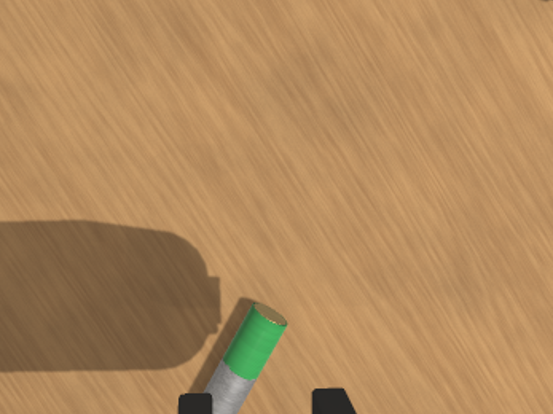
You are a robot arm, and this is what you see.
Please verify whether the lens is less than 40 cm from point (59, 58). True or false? true
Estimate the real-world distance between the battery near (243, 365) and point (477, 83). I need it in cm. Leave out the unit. 16.3
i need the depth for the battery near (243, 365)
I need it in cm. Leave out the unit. 23.4
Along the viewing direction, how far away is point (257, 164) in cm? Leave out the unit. 23.5
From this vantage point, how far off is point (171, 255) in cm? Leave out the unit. 23.9
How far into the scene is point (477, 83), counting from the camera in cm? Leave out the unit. 23.9
